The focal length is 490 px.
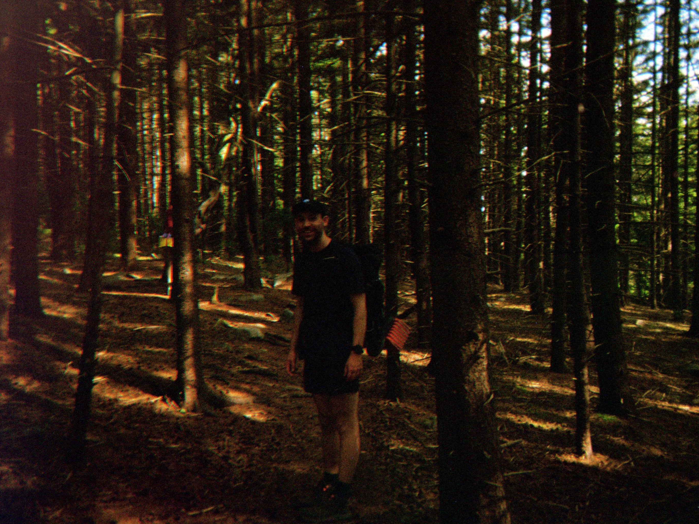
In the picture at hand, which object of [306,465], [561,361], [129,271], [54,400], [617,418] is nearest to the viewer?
[306,465]

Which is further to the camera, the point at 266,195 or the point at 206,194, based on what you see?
the point at 266,195

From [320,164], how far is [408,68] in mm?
4376

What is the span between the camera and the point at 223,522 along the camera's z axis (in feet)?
12.8

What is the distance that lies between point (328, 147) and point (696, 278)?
13.0 m

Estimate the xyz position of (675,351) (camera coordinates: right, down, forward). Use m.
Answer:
(8.86, 2.43, 12.97)

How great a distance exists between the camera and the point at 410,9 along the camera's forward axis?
22.2ft

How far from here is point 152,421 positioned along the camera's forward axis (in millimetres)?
5549

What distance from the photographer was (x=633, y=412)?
24.2ft

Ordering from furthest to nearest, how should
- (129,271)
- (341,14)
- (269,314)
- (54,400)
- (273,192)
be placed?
1. (273,192)
2. (129,271)
3. (269,314)
4. (54,400)
5. (341,14)

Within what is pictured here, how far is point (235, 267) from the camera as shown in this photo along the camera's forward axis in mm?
19501

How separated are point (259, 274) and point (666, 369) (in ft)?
36.6

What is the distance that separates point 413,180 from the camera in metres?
4.13

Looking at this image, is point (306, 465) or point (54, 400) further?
point (54, 400)

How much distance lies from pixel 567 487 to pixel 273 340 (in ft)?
21.5

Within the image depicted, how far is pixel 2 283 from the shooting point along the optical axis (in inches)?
309

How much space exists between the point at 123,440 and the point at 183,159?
10.5 feet

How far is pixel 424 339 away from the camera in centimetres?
1014

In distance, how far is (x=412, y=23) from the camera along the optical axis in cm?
345

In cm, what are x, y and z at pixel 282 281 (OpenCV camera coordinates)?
(-223, 66, 1622)

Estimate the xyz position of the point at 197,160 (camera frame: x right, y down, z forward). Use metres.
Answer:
(-2.33, -1.55, 7.50)

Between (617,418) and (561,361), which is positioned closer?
(617,418)

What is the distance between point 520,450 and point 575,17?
17.8 ft
